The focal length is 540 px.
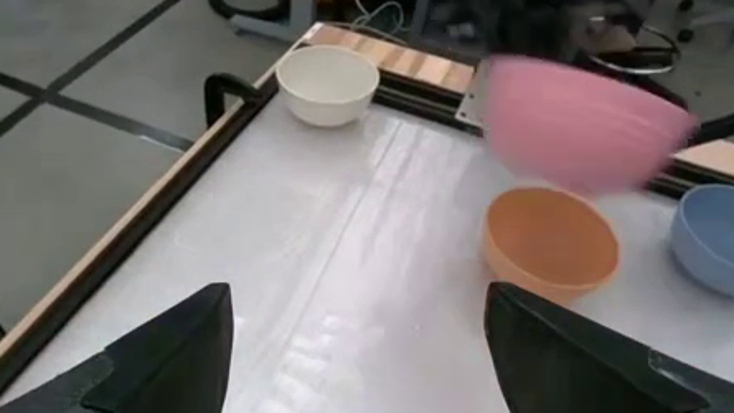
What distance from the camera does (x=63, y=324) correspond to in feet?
1.771

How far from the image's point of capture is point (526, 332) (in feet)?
0.302

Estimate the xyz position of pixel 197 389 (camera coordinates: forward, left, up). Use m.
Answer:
(0.080, 0.026, -0.028)

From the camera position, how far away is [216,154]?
76.4 centimetres

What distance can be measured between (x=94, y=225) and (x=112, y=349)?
180.2 cm

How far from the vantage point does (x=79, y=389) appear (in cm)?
6.0

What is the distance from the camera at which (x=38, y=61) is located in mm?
2250

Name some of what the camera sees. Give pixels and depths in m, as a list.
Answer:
- cream bowl [325, 85]: 0.862 m

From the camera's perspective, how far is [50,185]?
174.7 centimetres

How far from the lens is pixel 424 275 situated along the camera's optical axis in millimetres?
669

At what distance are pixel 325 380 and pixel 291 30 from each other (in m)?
2.370

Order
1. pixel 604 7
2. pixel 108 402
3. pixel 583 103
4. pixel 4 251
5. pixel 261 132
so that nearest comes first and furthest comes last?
pixel 108 402 → pixel 583 103 → pixel 604 7 → pixel 261 132 → pixel 4 251

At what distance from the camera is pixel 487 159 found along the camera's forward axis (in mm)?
850

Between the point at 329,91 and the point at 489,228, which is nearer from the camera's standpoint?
the point at 489,228

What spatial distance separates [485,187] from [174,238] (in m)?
0.445

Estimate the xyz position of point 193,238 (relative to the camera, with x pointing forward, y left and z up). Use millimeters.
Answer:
(653, 218, -41)

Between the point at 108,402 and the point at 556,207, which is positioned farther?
the point at 556,207

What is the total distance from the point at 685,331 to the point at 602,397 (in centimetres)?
68.5
